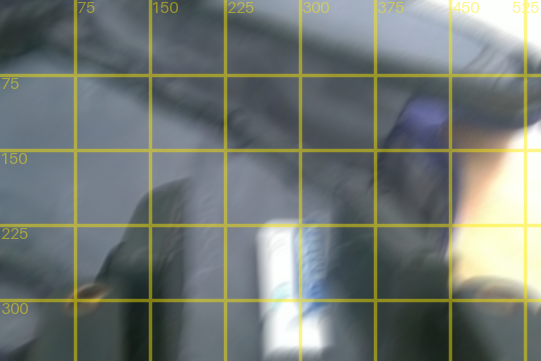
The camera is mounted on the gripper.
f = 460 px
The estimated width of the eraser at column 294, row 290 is 0.7 inches.
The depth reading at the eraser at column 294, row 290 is 5.4 inches.
